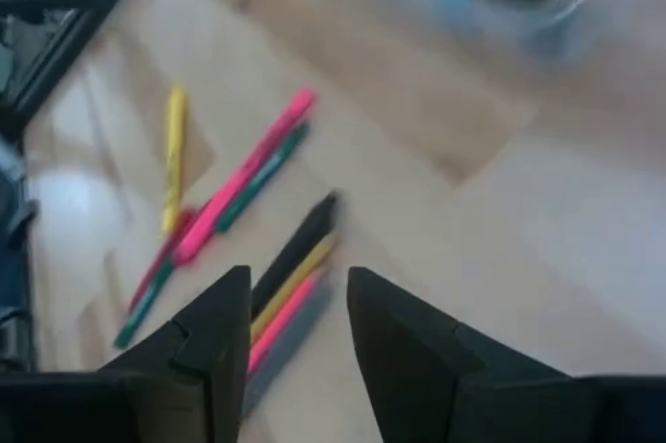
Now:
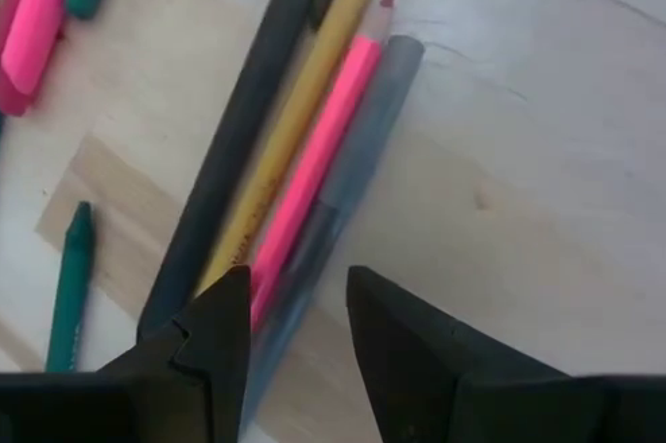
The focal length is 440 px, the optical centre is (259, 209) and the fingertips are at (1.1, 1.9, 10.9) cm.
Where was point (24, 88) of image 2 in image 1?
[188, 253]
